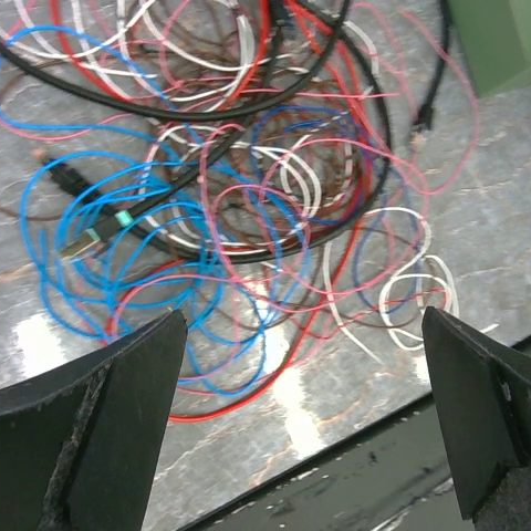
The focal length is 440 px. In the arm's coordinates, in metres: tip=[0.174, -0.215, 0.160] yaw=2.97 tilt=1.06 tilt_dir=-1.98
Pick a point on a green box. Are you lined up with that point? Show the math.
Green box: at (519, 43)
Going straight down, the gripper lands at: (217, 322)
Offset right in the picture ≈ 0.213 m
Offset up in the picture ≈ 0.212 m
Picture right, in the arm's axes = (cos(yaw), sin(yaw)) = (cos(2.97), sin(2.97)) = (-0.985, 0.171)
Picture up, in the arm's axes = (-sin(yaw), cos(yaw)) = (-0.171, -0.985)
Move = offset right × picture right + offset up × picture up = 0.213 × (-0.985, 0.171) + 0.212 × (-0.171, -0.985) = (-0.246, -0.172) m
Target = tip + move = (0.174, -0.215) + (-0.246, -0.172) = (-0.072, -0.387) m
Distance to move = √((-0.246)² + (-0.172)²) = 0.300 m
Lined up (within 0.02 m)? 0.300 ≥ 0.02, so no
